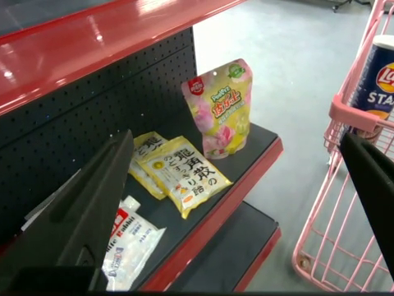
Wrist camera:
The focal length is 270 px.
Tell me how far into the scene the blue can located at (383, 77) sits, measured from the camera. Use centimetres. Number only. 39.8
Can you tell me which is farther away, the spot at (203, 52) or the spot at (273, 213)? spot at (203, 52)
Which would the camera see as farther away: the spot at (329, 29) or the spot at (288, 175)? spot at (329, 29)
